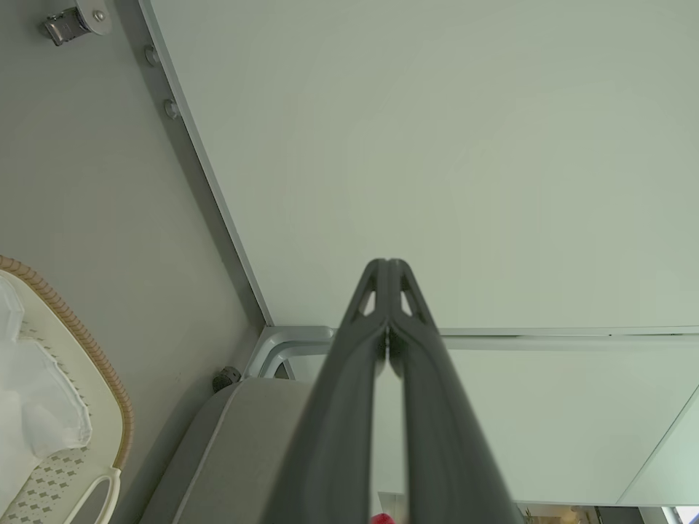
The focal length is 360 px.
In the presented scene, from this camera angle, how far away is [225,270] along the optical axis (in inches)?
35.51

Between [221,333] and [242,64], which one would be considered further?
[221,333]

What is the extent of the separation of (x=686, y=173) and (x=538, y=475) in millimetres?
1192

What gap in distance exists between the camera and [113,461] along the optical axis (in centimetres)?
41.8

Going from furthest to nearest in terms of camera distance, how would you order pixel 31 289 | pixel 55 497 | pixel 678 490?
pixel 678 490 → pixel 55 497 → pixel 31 289

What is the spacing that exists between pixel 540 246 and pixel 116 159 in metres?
0.781

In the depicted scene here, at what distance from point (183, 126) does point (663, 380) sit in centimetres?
130.5

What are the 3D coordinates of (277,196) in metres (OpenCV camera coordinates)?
(-0.142, -0.132, 0.728)

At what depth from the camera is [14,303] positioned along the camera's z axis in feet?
1.142

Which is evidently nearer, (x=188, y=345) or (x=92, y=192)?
(x=92, y=192)

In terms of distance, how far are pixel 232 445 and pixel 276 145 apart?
53.7 centimetres

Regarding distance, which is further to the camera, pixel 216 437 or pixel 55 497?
pixel 216 437

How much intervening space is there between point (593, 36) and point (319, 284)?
2.243 feet

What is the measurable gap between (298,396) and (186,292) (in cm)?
31.6

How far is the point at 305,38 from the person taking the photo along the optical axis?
0.542 metres

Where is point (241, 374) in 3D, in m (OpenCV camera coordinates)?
(-0.282, 0.297, 0.971)

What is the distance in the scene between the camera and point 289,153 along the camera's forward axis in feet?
2.183

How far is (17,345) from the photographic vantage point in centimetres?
37.8

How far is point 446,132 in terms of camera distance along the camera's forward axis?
586mm

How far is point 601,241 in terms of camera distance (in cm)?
64.8

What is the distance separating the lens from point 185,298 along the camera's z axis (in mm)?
761

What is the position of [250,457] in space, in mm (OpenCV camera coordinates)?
(-163, 327, 612)

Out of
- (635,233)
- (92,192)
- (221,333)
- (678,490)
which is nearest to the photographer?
(92,192)
